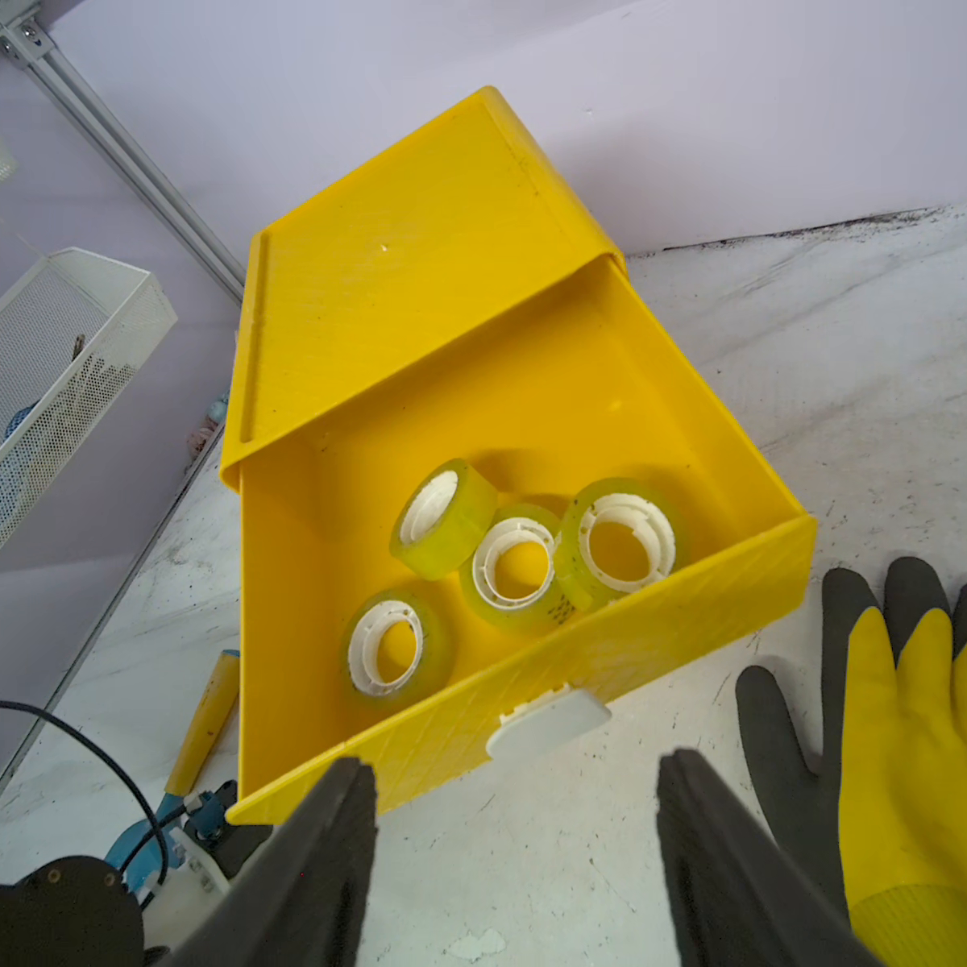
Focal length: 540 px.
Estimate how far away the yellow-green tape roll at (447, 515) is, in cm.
20.8
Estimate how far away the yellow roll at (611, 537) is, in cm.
19.3
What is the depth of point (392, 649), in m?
0.231
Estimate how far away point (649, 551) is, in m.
0.199
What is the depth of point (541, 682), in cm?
15.7
